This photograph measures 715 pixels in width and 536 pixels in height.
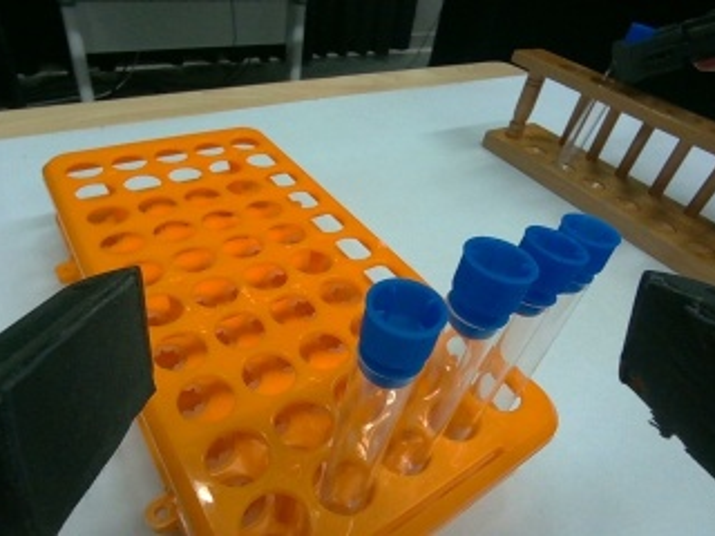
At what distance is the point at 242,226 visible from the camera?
0.742 ft

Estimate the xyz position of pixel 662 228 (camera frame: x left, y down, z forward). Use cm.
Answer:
(-21.9, -2.8, 35.5)

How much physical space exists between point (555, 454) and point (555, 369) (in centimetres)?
5.1

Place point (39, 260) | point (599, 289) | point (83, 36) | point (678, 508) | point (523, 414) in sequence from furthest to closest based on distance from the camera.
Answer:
point (83, 36) → point (599, 289) → point (39, 260) → point (678, 508) → point (523, 414)

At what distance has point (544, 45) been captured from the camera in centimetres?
124.2

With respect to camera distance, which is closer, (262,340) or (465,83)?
(262,340)

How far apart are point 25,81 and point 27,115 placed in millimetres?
1770

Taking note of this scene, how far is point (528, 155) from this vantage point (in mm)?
418

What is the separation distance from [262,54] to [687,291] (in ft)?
7.968

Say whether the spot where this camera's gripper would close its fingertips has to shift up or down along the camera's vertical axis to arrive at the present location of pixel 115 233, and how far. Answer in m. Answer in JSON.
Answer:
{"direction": "up", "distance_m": 0.023}

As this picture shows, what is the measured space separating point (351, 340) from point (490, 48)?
142.8 centimetres

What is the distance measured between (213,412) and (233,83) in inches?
84.43

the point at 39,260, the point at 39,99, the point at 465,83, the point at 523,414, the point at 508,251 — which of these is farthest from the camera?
the point at 39,99

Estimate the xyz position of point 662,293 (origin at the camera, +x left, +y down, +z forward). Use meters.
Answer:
(-0.048, 0.004, 0.078)

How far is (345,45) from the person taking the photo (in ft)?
8.162

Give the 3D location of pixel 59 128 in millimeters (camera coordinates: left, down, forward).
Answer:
(253, -118, 400)

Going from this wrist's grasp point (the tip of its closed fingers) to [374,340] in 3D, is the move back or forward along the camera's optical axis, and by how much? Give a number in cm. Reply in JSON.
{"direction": "back", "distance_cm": 2.4}

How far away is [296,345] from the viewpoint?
0.576 feet

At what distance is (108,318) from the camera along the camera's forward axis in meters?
0.072

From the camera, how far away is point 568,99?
0.592 meters

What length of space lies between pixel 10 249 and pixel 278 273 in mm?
165

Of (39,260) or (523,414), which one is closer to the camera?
(523,414)

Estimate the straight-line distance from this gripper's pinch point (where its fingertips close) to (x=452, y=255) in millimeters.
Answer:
210

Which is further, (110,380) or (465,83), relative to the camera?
(465,83)

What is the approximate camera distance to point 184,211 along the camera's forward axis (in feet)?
0.750

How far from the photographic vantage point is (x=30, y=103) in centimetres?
167.2

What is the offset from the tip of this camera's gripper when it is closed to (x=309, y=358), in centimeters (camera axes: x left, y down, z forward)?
(2.3, 2.5, 6.3)
